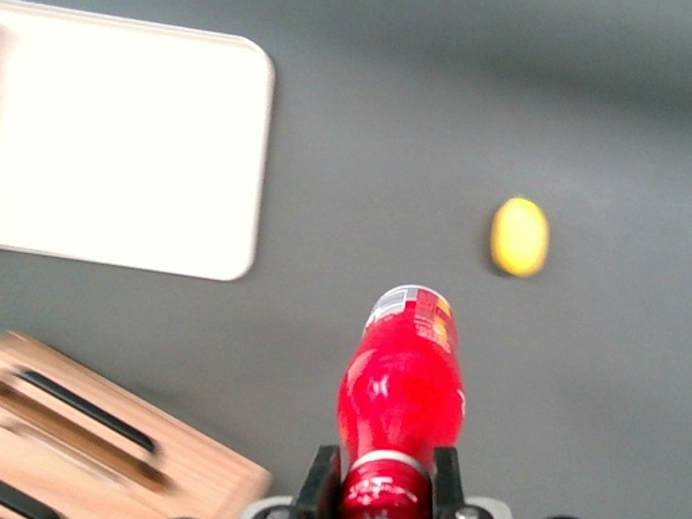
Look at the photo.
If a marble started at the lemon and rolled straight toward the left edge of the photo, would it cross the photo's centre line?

Yes

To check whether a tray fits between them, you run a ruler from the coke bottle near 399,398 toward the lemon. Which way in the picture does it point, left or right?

Right

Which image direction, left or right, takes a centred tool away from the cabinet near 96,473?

Right

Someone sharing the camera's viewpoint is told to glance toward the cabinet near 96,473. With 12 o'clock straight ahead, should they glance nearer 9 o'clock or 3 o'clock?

9 o'clock

